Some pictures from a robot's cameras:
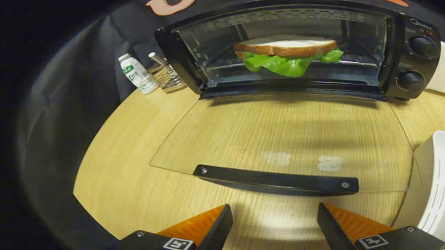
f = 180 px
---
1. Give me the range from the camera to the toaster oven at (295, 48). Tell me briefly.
Around 181mm.
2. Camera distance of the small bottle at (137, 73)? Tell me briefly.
I'd estimate 538mm.
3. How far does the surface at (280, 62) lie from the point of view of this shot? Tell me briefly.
Approximately 197mm.
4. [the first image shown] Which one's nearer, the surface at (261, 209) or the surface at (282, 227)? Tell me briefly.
Pretty sure it's the surface at (282, 227).
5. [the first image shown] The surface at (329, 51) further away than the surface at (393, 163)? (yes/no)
Yes.
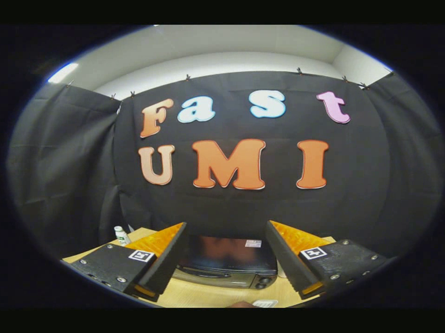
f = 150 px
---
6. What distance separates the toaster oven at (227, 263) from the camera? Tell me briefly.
Roughly 397mm.
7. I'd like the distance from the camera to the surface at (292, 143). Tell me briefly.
Roughly 736mm.
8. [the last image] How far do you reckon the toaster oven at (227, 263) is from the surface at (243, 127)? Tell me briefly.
The distance is about 738mm.
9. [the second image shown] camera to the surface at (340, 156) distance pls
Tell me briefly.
The surface at (340, 156) sits about 666mm away.
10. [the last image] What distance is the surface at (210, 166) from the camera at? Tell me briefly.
Close to 835mm.
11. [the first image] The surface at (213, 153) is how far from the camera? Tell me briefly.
Somewhere near 241mm.
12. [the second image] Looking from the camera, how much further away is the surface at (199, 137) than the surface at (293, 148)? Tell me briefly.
About 130mm.
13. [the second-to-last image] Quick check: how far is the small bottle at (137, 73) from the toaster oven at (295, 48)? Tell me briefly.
My estimate is 535mm.
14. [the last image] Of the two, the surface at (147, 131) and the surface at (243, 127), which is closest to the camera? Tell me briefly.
The surface at (243, 127) is closest.
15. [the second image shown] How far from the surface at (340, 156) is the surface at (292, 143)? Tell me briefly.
Approximately 312mm.
